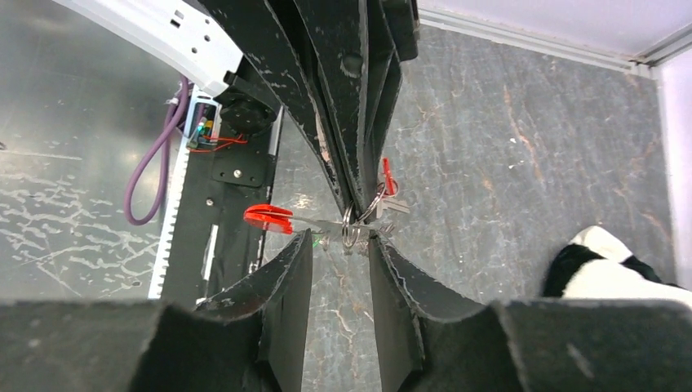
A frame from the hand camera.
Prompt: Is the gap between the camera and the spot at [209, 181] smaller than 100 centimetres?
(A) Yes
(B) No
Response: (A) Yes

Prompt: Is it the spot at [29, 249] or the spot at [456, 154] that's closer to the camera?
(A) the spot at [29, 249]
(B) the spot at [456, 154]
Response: (A) the spot at [29, 249]

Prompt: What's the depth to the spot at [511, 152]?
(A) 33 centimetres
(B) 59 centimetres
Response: (B) 59 centimetres

